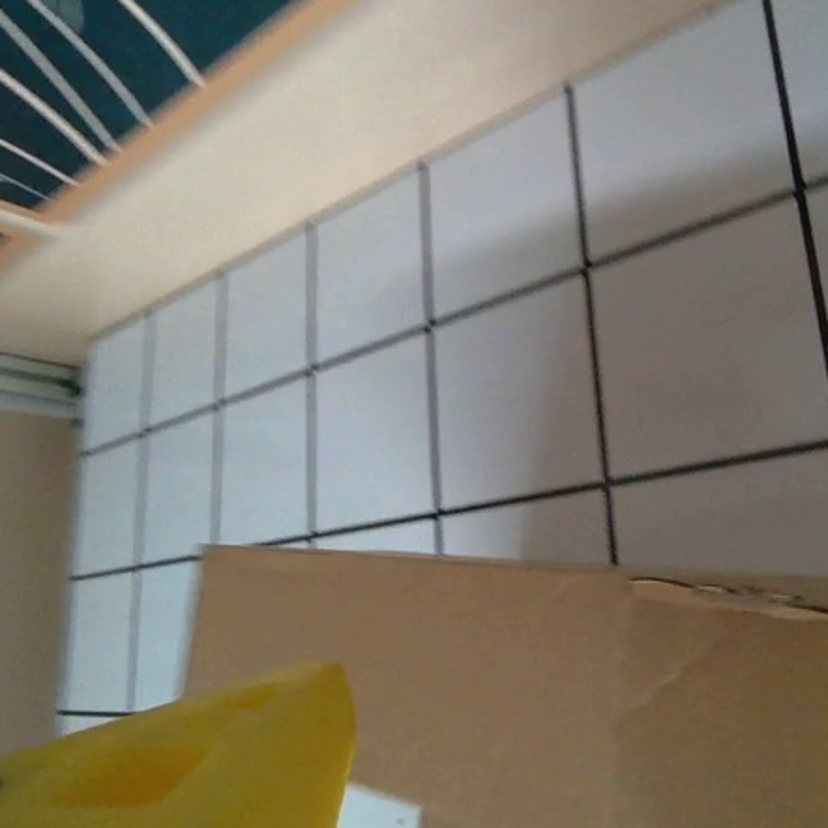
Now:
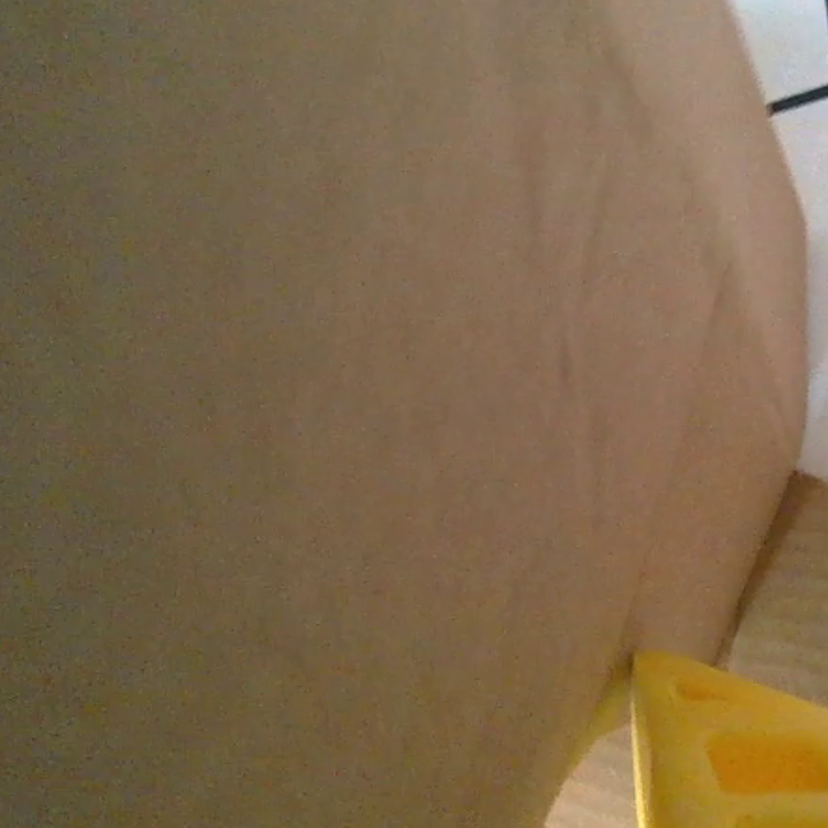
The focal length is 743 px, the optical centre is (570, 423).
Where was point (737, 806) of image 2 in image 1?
on the gripper
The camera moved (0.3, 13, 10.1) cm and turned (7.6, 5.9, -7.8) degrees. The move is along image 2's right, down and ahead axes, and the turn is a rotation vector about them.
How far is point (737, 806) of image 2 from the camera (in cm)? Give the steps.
Same point in image 1: it moves with the camera, so can't triangulate
Estimated depth ≈ 5.8 cm
